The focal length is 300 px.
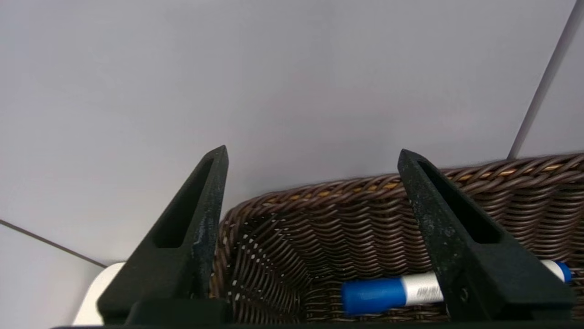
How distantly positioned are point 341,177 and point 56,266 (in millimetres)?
314

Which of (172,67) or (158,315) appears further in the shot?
(172,67)

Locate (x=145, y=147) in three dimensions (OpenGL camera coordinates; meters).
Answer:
(-0.086, 0.011, -0.174)

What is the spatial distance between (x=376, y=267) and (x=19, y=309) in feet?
1.06

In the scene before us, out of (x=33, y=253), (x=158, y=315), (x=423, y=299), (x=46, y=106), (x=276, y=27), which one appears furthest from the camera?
(x=33, y=253)

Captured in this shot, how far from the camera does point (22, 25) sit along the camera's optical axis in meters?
0.12

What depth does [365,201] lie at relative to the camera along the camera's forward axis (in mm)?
181

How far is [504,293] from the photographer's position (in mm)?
64

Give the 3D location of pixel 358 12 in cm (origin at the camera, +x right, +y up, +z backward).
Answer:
(2.5, 5.6, -10.7)

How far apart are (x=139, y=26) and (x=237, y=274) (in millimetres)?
141

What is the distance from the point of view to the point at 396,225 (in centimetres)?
19.5

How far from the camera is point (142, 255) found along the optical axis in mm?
72

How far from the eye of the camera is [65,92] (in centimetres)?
14.2

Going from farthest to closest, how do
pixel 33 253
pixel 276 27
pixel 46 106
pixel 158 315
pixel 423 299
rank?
1. pixel 33 253
2. pixel 423 299
3. pixel 46 106
4. pixel 276 27
5. pixel 158 315

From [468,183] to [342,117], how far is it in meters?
0.08

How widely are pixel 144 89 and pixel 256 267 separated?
0.13m

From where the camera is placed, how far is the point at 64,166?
19.3 cm

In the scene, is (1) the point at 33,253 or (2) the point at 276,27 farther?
(1) the point at 33,253

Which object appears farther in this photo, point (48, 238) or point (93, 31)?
point (48, 238)

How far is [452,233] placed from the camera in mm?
84

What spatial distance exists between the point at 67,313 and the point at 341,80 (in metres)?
0.37

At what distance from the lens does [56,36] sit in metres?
0.12

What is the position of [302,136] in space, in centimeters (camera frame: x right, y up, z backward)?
(0.6, 1.6, -16.1)
